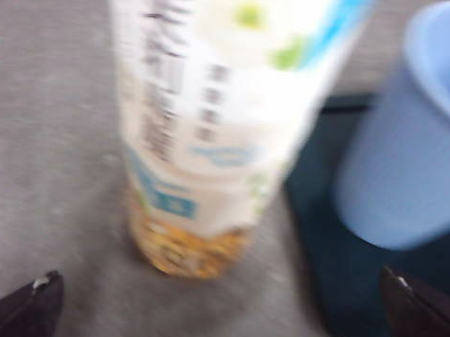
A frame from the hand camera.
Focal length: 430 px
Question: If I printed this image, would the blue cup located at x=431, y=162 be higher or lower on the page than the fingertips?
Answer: higher

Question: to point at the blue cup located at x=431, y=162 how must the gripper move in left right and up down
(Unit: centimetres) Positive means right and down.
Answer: [8.1, -1.7]

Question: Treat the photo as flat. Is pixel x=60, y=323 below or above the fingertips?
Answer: below

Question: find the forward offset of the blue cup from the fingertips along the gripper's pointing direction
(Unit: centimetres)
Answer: 5.6

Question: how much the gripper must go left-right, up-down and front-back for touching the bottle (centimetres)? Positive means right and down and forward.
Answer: [0.1, -6.6, -0.5]

